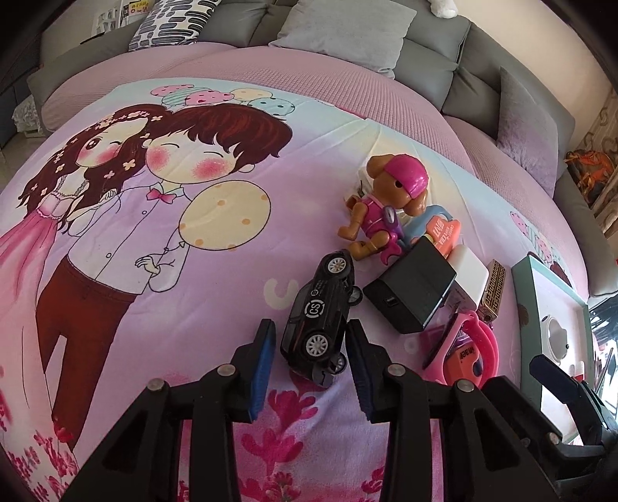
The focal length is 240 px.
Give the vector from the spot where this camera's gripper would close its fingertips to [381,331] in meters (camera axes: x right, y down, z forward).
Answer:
(0.046, 0.006, 0.009)

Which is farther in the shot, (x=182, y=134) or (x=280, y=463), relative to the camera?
(x=182, y=134)

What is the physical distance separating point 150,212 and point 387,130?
0.31 metres

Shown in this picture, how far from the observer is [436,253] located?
0.456 ft

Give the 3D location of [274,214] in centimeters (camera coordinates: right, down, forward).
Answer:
(-2.3, -3.6, 16.2)

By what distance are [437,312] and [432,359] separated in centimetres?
4.9

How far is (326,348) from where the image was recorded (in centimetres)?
9.9

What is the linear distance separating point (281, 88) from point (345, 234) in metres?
0.32

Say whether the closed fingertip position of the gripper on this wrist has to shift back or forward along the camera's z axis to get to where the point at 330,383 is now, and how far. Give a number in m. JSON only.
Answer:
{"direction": "back", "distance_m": 0.018}

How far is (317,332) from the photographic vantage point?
3.99 inches

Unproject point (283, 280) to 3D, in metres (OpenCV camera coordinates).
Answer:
(-0.015, 0.009, 0.140)

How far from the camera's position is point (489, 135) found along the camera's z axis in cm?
59.7

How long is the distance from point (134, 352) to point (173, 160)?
0.504ft

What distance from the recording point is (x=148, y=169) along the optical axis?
156 millimetres

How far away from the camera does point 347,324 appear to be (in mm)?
110

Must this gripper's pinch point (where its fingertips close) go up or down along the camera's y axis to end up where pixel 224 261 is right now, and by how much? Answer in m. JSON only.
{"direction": "up", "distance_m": 0.037}

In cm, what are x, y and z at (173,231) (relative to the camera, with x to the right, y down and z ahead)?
(-8.9, -2.3, 13.9)

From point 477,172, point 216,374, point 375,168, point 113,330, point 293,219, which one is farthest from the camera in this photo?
point 477,172

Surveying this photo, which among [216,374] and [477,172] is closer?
[216,374]

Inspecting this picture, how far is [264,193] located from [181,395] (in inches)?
5.62

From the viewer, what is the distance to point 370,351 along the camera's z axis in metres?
0.09

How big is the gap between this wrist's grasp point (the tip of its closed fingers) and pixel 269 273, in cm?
3.9

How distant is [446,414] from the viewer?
62 millimetres

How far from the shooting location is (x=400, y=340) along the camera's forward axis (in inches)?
5.47

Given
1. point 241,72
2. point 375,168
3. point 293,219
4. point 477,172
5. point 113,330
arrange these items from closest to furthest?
point 113,330
point 375,168
point 293,219
point 241,72
point 477,172

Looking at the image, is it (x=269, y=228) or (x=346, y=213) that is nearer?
(x=269, y=228)

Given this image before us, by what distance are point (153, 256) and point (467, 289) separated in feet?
0.71
